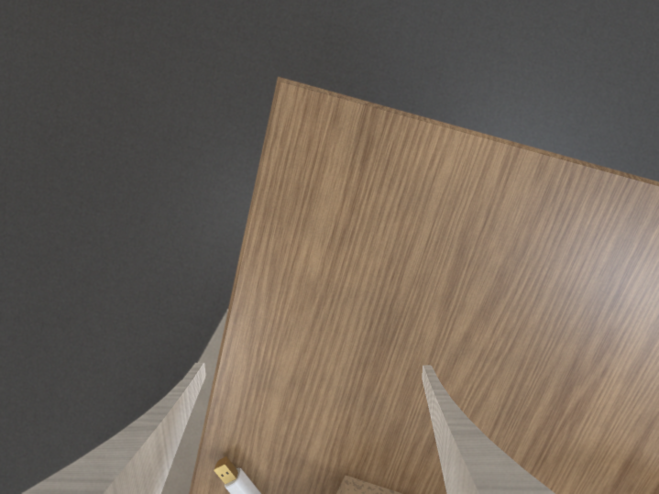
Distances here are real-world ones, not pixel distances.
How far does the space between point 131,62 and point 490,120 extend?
2.680 ft

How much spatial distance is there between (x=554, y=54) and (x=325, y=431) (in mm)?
1021

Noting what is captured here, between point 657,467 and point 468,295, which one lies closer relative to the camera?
point 468,295

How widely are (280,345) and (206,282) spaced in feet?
3.227

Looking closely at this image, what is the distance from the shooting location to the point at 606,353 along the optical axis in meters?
0.244

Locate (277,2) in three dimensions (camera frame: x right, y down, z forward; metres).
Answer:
(-0.111, -0.522, 0.984)

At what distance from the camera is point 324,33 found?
3.279 ft

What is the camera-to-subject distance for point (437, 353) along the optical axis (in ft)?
0.813

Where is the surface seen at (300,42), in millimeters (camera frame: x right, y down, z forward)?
(-64, -446, 1007)

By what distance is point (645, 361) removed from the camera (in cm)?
24.5

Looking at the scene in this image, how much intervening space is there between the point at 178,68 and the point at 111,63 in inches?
5.94

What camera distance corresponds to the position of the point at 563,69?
100.5 cm

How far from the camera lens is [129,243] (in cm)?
116.3

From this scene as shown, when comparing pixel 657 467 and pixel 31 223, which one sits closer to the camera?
pixel 657 467

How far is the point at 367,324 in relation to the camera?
9.61 inches

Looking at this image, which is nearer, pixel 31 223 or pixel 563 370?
pixel 563 370

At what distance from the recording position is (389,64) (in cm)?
101.4

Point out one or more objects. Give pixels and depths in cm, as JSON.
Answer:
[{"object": "plug", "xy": [234, 477], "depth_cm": 26.6}]
